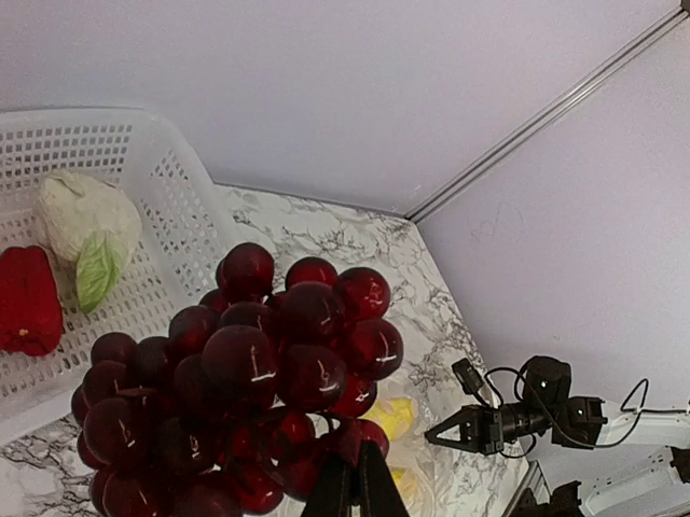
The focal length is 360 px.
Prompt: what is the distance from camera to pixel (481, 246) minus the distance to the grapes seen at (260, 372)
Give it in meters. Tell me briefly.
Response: 0.778 meters farther.

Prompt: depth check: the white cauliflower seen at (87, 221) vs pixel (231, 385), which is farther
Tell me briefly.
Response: The white cauliflower seen at (87, 221) is farther.

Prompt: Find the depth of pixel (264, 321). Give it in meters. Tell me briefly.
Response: That's 0.111 meters.

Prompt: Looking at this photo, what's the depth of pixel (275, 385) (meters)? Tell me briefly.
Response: I'd say 0.095 meters.

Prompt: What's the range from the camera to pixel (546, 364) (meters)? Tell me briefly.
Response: Roughly 0.472 meters.

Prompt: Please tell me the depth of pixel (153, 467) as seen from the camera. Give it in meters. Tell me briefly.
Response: It's 0.084 meters away.

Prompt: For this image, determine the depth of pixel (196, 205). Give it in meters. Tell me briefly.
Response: Looks like 0.347 meters.

